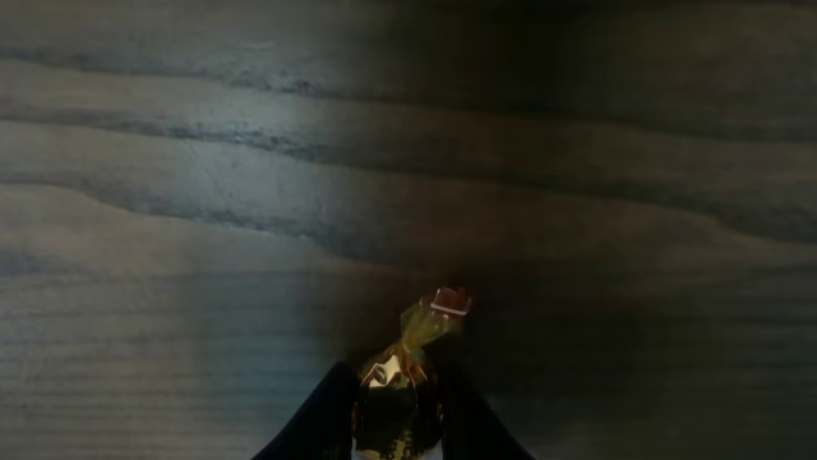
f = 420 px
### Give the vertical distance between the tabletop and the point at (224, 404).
Around 0.000 meters

